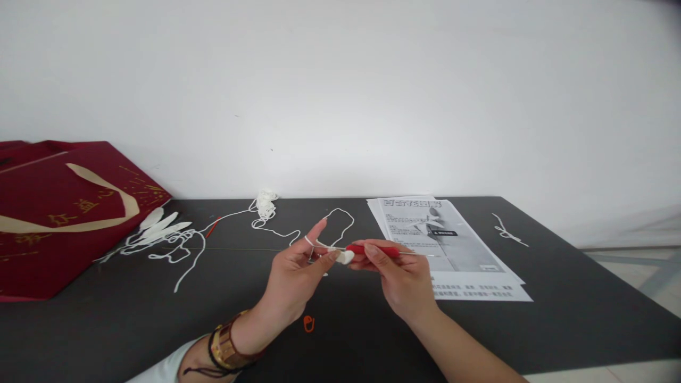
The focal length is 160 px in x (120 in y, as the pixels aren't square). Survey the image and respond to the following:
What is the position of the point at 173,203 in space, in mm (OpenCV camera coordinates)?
(-443, 46, 441)

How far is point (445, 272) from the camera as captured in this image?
312 mm

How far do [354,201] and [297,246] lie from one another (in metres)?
0.289

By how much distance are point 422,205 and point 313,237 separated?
14.78 inches

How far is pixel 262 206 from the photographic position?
41.6cm

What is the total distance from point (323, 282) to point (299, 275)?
8.11 inches

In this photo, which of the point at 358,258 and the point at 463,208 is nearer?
the point at 358,258

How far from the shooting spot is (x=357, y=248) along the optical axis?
0.697 feet

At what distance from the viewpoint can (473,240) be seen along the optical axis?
37.8 centimetres

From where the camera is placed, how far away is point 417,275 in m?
0.181

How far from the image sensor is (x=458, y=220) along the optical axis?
0.431 meters

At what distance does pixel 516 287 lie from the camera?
294 mm

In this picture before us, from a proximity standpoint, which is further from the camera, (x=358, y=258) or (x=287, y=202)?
(x=287, y=202)

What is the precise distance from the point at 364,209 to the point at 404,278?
0.907 feet

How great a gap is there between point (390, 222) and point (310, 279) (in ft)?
0.935

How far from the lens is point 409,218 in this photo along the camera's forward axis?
42.4 cm

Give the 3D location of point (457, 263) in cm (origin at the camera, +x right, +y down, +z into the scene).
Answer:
(24.3, 19.7, 32.8)

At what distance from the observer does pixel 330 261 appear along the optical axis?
20.9 cm

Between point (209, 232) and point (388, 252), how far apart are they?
1.277ft

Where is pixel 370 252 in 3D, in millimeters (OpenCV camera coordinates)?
(41, 102, 200)
